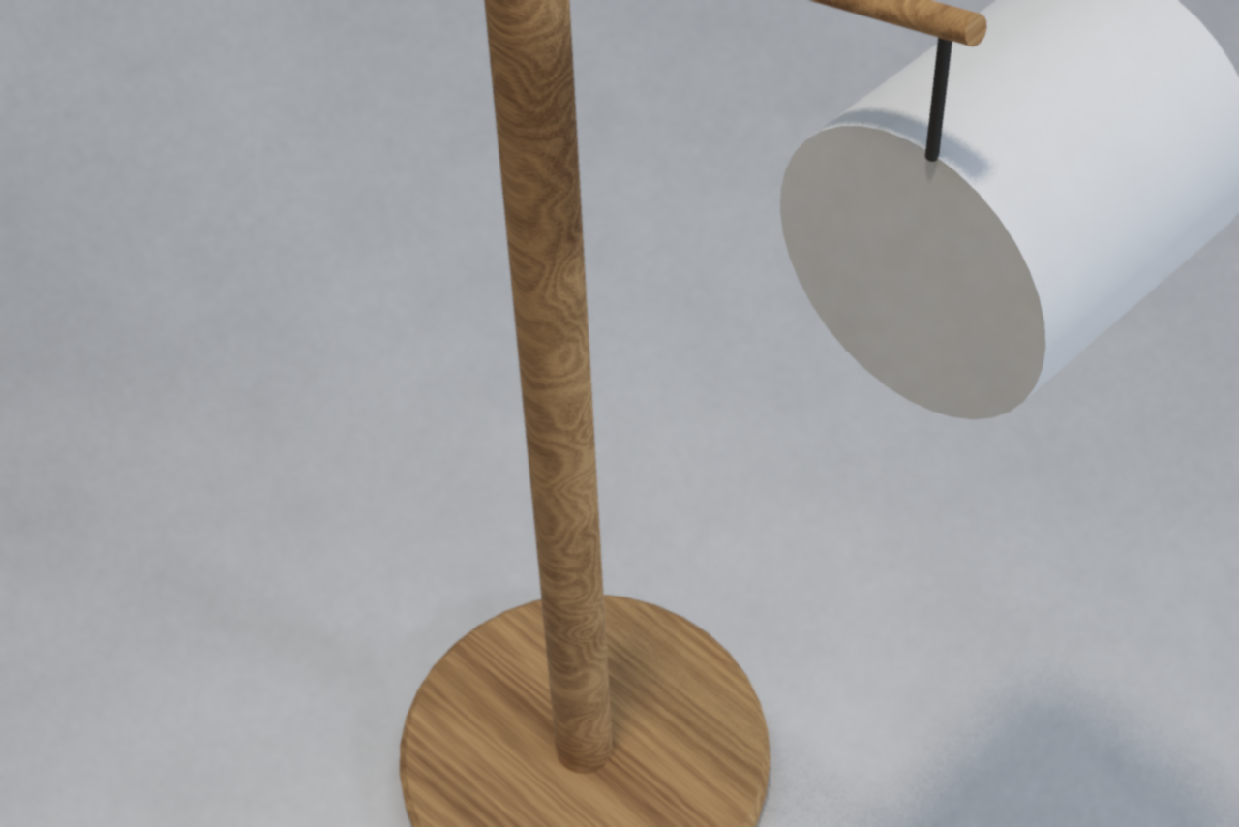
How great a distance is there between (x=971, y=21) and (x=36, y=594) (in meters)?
0.67

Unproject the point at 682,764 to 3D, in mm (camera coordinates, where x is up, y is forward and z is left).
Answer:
(-145, 1044, -26)

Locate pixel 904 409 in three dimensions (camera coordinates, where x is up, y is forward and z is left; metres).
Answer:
(0.002, 1.163, -0.131)

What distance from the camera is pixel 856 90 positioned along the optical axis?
1280 millimetres

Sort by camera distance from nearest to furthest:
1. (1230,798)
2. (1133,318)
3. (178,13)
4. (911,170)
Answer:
1. (911,170)
2. (1230,798)
3. (1133,318)
4. (178,13)

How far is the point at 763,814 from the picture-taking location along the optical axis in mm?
1045

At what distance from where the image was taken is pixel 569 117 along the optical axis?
72.7 cm

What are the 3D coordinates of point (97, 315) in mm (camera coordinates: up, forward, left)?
(47, 1207, 249)

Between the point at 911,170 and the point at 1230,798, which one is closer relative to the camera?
the point at 911,170

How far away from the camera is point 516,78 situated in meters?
0.71

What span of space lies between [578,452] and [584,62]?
479 millimetres

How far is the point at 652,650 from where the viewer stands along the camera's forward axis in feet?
3.53

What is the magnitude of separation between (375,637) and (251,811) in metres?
0.10

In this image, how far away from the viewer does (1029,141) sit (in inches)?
24.17

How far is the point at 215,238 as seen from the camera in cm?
123.3

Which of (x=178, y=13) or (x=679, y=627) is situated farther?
(x=178, y=13)

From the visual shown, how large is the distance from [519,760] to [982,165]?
501mm

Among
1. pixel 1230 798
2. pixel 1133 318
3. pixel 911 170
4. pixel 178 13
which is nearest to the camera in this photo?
pixel 911 170

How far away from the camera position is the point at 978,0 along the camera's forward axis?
1315mm

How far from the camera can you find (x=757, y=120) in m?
1.27

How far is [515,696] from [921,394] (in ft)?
1.44

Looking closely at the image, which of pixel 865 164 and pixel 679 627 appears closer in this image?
pixel 865 164

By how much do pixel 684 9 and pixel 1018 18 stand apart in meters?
0.68
